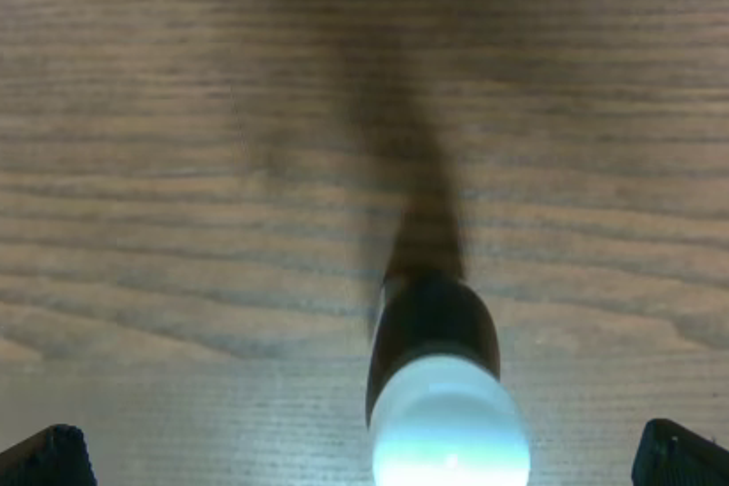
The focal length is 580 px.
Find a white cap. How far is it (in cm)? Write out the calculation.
Position in the image: (447, 431)
Edge pixels: (373, 447), (529, 447)
Apparent size = 529 - 373 = 156 px
True size ≈ 2.9 cm
Depth = focal length * true size / apparent size = 580 * 2.9 / 156 = 10.8 cm
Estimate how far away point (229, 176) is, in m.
0.22
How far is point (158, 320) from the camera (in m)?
0.22
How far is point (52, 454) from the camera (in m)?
0.09
